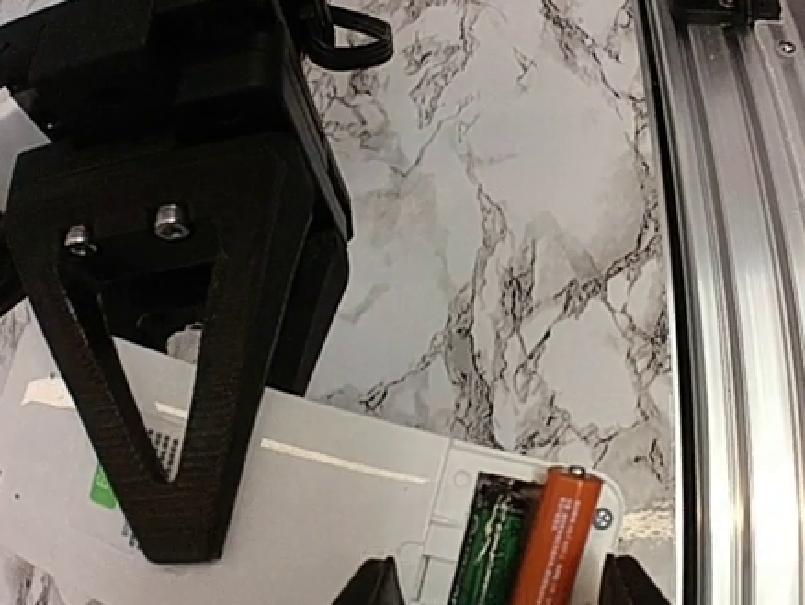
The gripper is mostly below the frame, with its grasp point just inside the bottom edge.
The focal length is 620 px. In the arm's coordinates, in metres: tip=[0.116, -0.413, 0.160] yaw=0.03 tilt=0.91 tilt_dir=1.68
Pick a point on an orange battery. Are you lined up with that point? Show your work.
Orange battery: at (568, 501)
Where the gripper would land if lowered vertically: (504, 585)
Offset right in the image ≈ 0.011 m
Offset up in the image ≈ 0.015 m
Image right, in the arm's axes = (cos(yaw), sin(yaw)) = (cos(0.03), sin(0.03)) = (1.000, 0.030)
Image up, in the arm's axes = (-sin(yaw), cos(yaw)) = (-0.030, 1.000)
Move = offset right * image right + offset up * image up = 0.011 * (1.000, 0.030) + 0.015 * (-0.030, 1.000) = (0.011, 0.015) m
New position = tip + move = (0.116, -0.413) + (0.011, 0.015) = (0.127, -0.398) m
Length of the move = sqrt(0.011^2 + 0.015^2) = 0.019 m
Lined up (within 0.02 m)? 0.019 < 0.02, so yes
